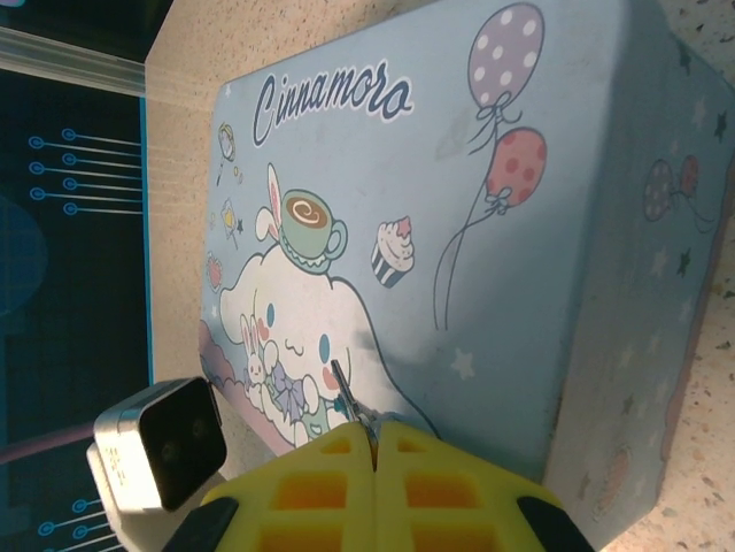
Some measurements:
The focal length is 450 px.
more distant: the thin key at <348, 397> or the pale blue rectangular metal tin at <459, 230>: thin key
viewer distance to the surface at <144, 83> (inches): 27.5
nearer of the surface at <236, 445> and the surface at <454, 413>: surface at <454, 413>
the thin key at <348, 397> ↔ the pale blue rectangular metal tin at <459, 230> distance (inches): 2.1
camera range to the surface at <637, 328> (inches): 3.4
